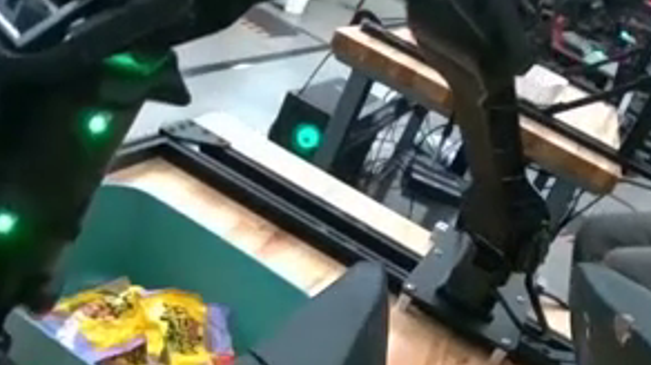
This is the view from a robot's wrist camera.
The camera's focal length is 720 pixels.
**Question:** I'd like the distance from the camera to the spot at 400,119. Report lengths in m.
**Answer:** 2.941 m.

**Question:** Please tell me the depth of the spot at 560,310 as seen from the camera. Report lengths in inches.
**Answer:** 32.6 in.

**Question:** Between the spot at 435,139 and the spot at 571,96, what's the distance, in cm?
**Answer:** 109.5 cm.

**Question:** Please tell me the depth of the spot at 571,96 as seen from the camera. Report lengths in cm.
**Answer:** 201.6 cm.

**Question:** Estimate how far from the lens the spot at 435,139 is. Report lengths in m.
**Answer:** 3.084 m.

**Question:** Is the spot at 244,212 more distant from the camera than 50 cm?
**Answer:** Yes.

